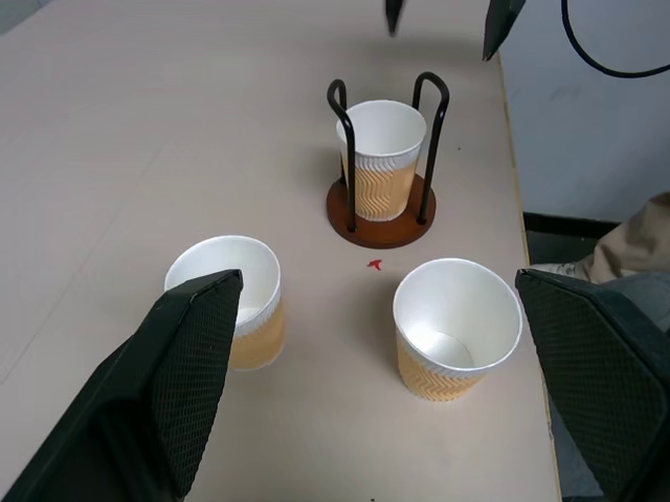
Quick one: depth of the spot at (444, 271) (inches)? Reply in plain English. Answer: Measured from the camera, the spot at (444, 271) is 10.4 in away.
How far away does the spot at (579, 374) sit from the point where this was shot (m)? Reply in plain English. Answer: Relative to the camera, the spot at (579, 374) sits at a depth of 0.077 m.
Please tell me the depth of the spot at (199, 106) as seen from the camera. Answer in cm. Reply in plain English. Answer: From the lens, the spot at (199, 106) is about 51.5 cm away.
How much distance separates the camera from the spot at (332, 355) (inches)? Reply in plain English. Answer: In camera coordinates, the spot at (332, 355) has a depth of 12.4 in.
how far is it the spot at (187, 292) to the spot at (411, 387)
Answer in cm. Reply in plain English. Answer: The spot at (187, 292) and the spot at (411, 387) sit about 23.8 cm from each other.
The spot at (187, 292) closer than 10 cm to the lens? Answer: yes
